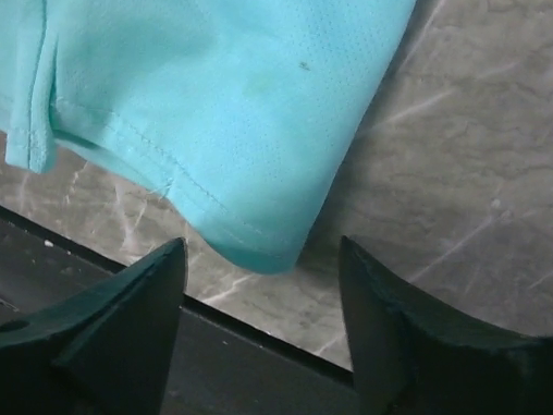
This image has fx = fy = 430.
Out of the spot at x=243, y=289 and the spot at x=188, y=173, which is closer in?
spot at x=188, y=173
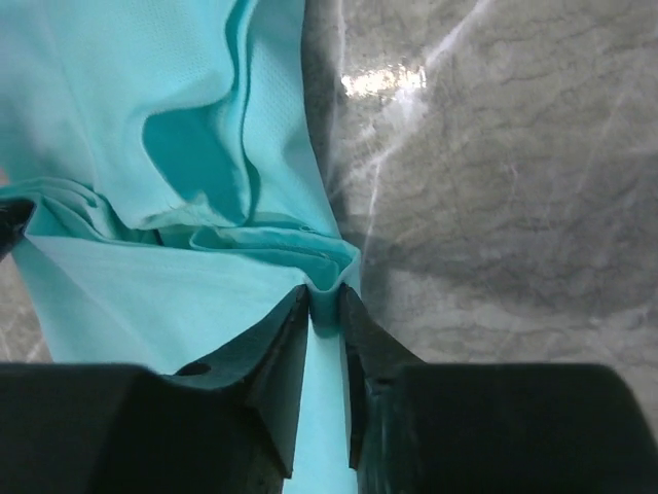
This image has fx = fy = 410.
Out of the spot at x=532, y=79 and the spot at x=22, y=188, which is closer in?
spot at x=532, y=79
